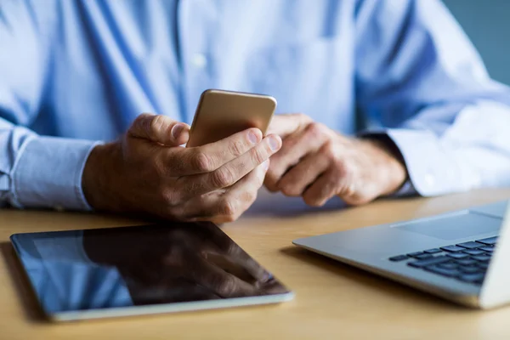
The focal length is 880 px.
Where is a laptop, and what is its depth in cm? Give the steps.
Position in the image: (433, 253)
Edge pixels: (292, 241), (508, 258)
Apparent size = √((508 − 292)² + (258 − 241)²) = 217 px
Physical size ≈ 16.3 cm
Distance from the camera = focal length × physical size ÷ apparent size = 880 × 16.3 ÷ 217 = 66.1 cm
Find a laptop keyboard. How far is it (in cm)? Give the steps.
Position in the image: (454, 260)
Edge pixels: (390, 260), (490, 258)
Apparent size = √((490 − 390)² + (260 − 258)²) = 100 px
Physical size ≈ 7.2 cm
Distance from the camera = focal length × physical size ÷ apparent size = 880 × 7.2 ÷ 100 = 63.4 cm
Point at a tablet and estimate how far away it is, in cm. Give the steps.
Position in the image: (143, 270)
Edge pixels: (23, 265), (291, 293)
Apparent size = √((291 − 23)² + (293 − 265)²) = 269 px
Physical size ≈ 19.1 cm
Distance from the camera = focal length × physical size ÷ apparent size = 880 × 19.1 ÷ 269 = 62.5 cm
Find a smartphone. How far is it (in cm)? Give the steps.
Position in the image: (229, 115)
Edge pixels: (191, 126), (275, 102)
Apparent size = √((275 − 191)² + (126 − 102)²) = 87 px
Physical size ≈ 7.3 cm
Distance from the camera = focal length × physical size ÷ apparent size = 880 × 7.3 ÷ 87 = 73.8 cm
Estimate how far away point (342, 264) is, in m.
0.674
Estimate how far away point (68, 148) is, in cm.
90.5
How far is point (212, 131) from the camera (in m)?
0.748
